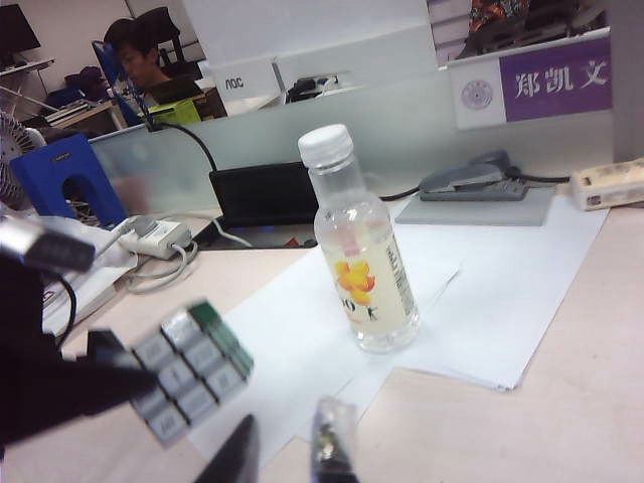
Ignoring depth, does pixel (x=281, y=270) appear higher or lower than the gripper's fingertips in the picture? Pixel (x=281, y=270) is higher in the picture.
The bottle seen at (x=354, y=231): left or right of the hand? Looks like right.
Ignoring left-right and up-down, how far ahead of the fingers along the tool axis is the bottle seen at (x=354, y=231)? 246 millimeters.
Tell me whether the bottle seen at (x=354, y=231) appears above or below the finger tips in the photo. In the photo, the bottle seen at (x=354, y=231) is above the finger tips.
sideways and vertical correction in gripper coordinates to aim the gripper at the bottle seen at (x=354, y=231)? It's 25 millimeters right and 99 millimeters down in the gripper's frame.
